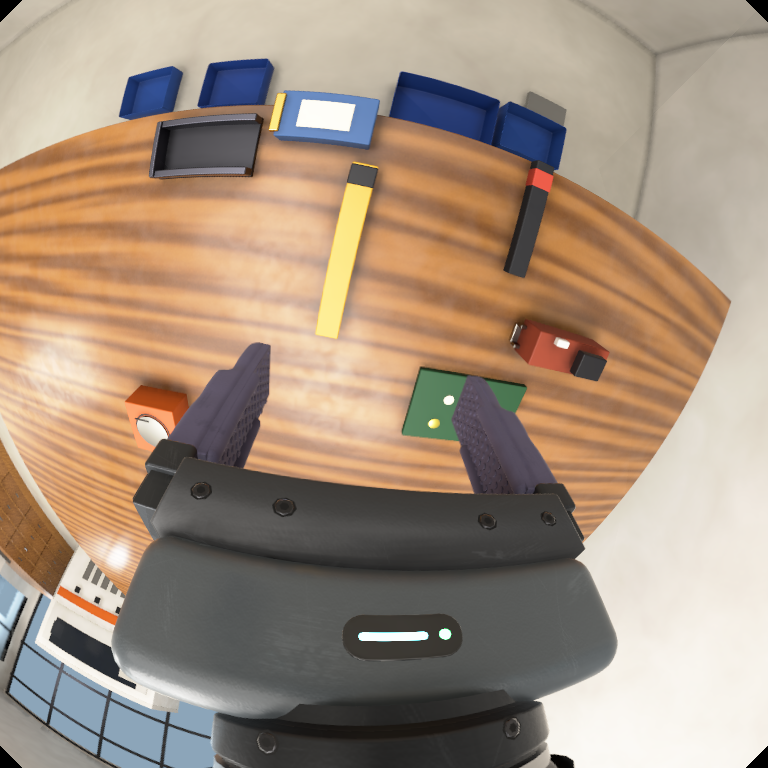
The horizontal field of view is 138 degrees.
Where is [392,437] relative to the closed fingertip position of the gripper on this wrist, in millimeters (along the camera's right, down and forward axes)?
(22, 87, 363)

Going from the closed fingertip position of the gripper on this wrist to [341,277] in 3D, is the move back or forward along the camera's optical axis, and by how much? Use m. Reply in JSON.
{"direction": "forward", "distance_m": 0.209}

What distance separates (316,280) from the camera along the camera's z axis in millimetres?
383

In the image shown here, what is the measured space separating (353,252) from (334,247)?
2.3 cm

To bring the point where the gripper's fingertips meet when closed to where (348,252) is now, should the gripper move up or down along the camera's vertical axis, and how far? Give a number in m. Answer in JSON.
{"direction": "up", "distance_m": 0.154}

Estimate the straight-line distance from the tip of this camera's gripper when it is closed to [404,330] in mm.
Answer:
283

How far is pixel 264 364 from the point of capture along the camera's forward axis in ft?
0.427

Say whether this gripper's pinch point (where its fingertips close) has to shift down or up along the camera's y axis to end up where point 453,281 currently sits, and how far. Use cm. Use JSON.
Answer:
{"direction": "up", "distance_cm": 13.4}

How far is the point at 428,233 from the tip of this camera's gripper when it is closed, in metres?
0.285

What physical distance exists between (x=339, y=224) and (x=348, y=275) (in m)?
0.063

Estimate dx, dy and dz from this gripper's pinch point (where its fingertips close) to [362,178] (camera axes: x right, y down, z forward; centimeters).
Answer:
(-1.6, -22.9, 14.9)

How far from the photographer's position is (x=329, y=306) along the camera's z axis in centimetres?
38.0

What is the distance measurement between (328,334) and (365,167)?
21.0 cm

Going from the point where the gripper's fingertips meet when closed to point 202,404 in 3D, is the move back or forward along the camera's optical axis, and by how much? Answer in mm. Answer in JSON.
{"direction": "back", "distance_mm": 62}

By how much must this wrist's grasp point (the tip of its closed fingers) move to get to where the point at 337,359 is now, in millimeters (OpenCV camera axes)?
(-57, -35, 287)

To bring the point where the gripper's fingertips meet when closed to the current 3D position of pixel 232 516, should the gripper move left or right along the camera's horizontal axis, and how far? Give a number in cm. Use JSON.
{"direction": "left", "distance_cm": 2.0}

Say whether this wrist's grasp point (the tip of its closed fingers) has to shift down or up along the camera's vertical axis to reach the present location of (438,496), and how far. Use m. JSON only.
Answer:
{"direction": "down", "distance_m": 0.025}

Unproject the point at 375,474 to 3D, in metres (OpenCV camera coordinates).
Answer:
(-0.015, 0.163, 0.559)

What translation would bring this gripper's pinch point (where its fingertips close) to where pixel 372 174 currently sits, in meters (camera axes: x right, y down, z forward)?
(-0.005, -0.233, 0.147)

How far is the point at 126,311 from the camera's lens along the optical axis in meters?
0.373
